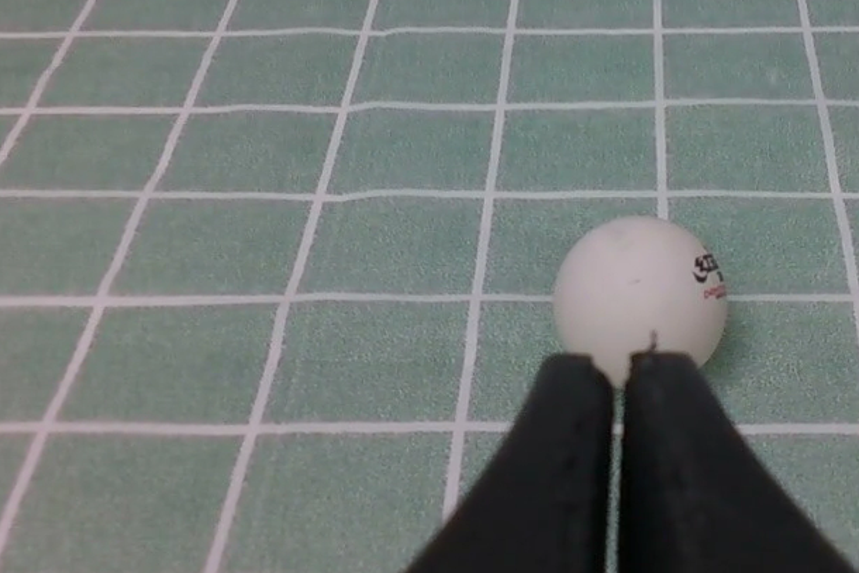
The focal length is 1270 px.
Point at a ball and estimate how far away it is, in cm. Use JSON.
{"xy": [642, 285], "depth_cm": 26.9}
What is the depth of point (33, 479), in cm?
27.1
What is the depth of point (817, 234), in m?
0.320
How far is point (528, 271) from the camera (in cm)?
31.4
